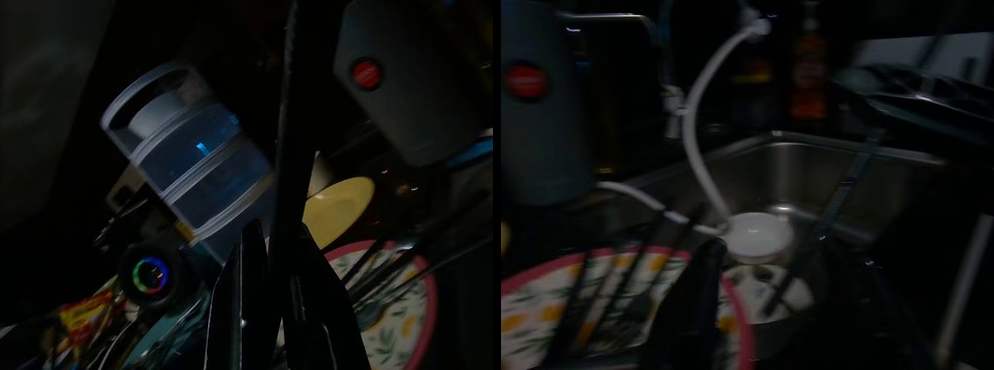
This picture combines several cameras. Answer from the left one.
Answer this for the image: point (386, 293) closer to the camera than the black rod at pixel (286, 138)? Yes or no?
no

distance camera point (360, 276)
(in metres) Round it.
0.30

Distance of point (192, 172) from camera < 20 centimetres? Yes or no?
no

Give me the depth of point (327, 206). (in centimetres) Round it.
54

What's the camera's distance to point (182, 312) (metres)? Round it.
0.61

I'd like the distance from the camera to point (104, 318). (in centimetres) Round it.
94

